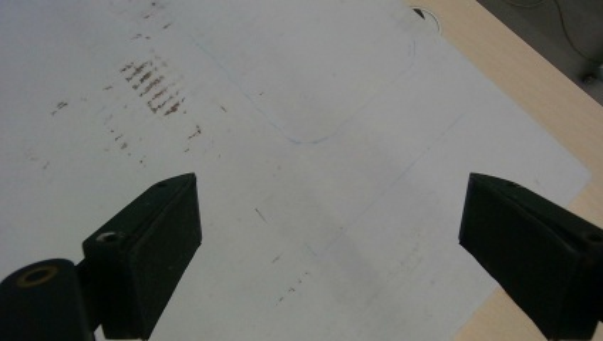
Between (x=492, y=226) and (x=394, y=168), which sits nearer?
(x=492, y=226)

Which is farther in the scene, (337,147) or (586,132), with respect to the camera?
(586,132)

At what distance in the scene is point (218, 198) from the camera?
0.27m

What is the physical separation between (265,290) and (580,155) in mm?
332

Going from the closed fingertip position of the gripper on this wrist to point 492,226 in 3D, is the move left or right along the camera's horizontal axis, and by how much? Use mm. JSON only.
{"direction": "right", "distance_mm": 42}

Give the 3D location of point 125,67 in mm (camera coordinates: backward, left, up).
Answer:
(-301, 172, 101)

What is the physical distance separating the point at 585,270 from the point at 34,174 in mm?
359

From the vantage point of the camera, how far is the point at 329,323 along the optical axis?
0.823 feet

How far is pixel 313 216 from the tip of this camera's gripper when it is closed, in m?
0.16

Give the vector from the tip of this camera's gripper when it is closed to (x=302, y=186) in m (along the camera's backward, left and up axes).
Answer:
(-0.166, 0.008, -0.008)

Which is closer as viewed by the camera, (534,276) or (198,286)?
(534,276)

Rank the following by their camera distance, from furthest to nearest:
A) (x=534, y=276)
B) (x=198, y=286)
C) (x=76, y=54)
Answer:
(x=76, y=54) > (x=198, y=286) > (x=534, y=276)

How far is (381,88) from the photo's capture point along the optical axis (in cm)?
30.8

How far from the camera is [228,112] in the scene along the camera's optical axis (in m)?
0.29

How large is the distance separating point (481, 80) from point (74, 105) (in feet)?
1.32

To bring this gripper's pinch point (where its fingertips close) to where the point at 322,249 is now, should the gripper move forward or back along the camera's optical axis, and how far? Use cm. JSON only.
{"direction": "forward", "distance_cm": 15.3}

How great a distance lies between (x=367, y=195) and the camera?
0.917 ft

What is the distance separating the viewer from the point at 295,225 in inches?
10.62

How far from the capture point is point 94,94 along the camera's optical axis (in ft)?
0.96

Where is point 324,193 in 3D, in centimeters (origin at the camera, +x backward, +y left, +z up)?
(-27.8, -2.1, -2.1)

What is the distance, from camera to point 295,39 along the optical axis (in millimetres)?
318

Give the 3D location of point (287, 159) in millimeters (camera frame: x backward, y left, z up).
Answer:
(-285, 12, 9)

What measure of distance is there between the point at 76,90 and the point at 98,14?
8.7 cm

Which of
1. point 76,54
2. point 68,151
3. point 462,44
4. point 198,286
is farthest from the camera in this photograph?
point 462,44

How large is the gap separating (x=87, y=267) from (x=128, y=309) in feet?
0.04

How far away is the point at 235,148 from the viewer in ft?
0.94

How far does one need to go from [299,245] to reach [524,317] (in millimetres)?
201
